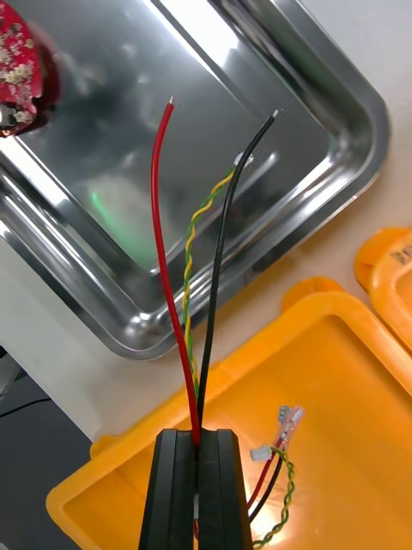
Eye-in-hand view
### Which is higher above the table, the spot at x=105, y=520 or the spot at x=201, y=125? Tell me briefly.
It's the spot at x=105, y=520.

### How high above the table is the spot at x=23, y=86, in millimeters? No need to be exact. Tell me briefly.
Its height is 17 mm.

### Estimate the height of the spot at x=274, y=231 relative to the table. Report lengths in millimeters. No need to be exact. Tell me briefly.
It's 15 mm up.

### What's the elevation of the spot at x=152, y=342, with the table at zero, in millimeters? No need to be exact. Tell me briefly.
It's 25 mm up.

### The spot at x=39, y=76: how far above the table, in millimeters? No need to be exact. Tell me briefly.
It's 18 mm up.

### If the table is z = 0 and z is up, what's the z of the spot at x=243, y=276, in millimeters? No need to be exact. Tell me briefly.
Its height is 28 mm.

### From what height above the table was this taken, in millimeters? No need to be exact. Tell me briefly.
The camera is at 264 mm.

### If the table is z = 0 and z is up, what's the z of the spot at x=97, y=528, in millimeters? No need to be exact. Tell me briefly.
It's 56 mm up.

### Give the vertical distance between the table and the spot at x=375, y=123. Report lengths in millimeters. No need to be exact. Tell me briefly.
Its height is 30 mm.

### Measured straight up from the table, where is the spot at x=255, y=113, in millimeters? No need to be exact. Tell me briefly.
Its height is 0 mm.

